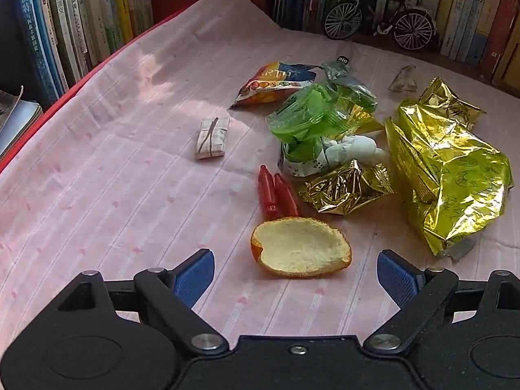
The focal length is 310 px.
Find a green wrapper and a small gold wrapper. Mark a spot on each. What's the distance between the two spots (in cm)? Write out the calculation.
Green wrapper: pixel (312, 119), depth ~ 18.9 cm
Small gold wrapper: pixel (345, 188), depth ~ 21.7 cm
Offset in the image plane ~ 5.1 cm
Depth offset = 21.7 - 18.9 = 2.8 cm
Total distance = sqrt(offset in the image plane**2 + depth offset**2) = sqrt(5.1**2 + 2.8**2) = 5.8 cm
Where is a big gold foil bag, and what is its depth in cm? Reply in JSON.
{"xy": [446, 172], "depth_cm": 20.3}
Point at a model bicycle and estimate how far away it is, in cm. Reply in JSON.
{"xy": [381, 19], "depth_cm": 39.7}
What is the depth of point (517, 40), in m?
0.320
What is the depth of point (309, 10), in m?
0.409
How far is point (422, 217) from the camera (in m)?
0.195
